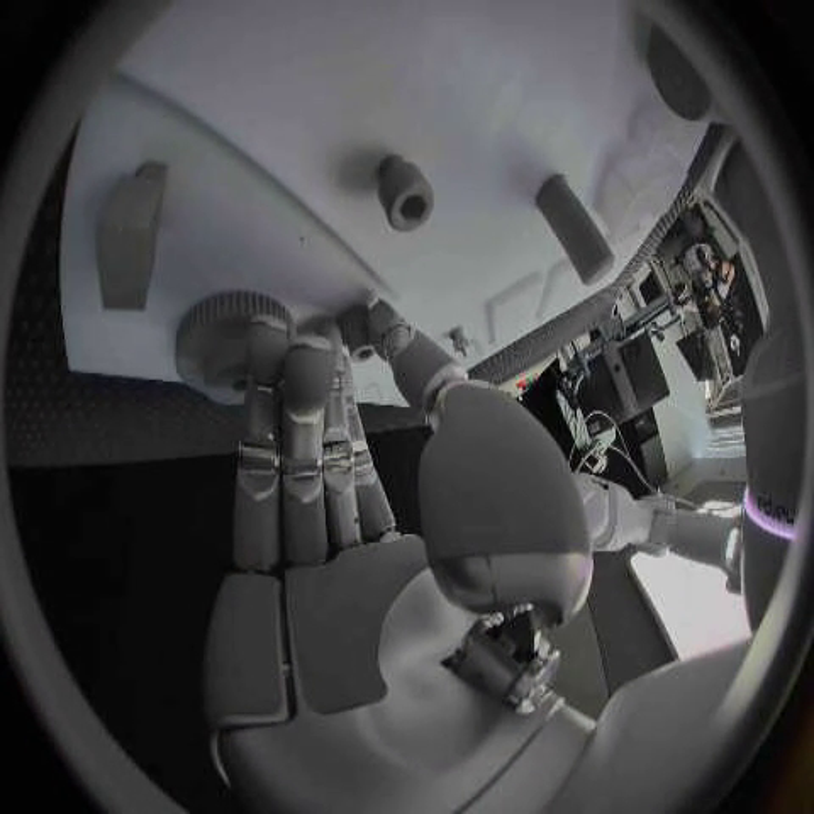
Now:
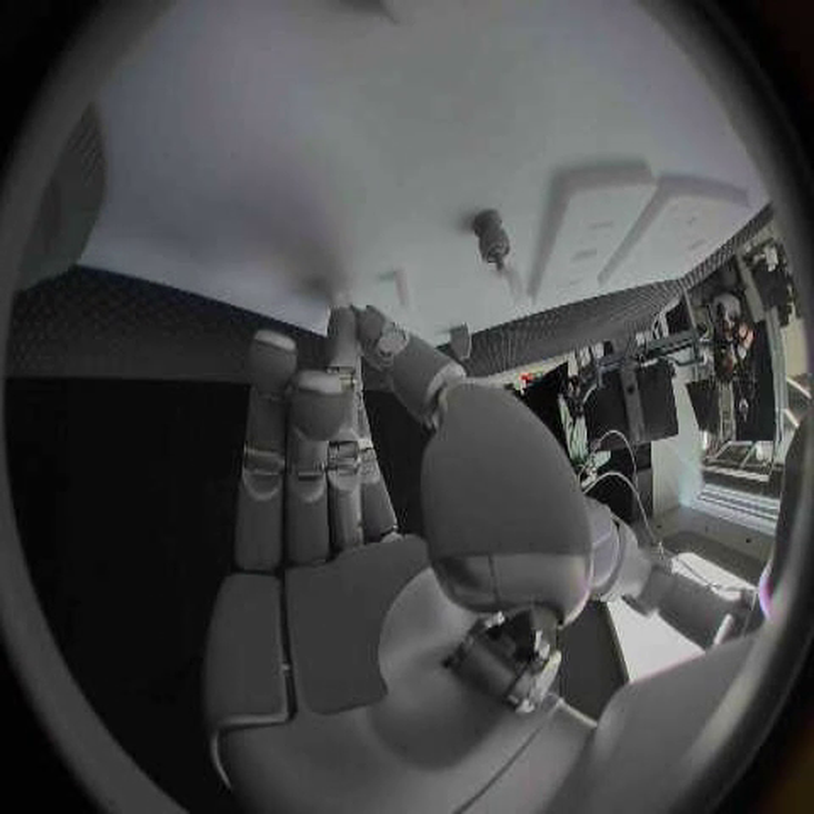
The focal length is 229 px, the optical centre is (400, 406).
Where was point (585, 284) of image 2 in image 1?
[530, 323]
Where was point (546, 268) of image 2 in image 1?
[496, 332]
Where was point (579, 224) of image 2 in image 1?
[506, 311]
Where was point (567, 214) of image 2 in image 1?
[496, 313]
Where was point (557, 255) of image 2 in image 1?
[499, 326]
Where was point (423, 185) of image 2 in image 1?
[422, 331]
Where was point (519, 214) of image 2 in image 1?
[471, 321]
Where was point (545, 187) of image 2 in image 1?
[481, 307]
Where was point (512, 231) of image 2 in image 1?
[469, 327]
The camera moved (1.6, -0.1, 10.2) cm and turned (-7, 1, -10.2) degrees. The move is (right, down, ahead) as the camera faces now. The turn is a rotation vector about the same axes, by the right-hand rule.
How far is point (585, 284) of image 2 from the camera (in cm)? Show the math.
In image 1: (530, 323)
Lens distortion: too large to triangulate
Depth by eye ≈ 15.0 cm
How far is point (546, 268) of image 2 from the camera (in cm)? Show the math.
In image 1: (496, 332)
Lens distortion: too large to triangulate
Depth by eye ≈ 12.1 cm
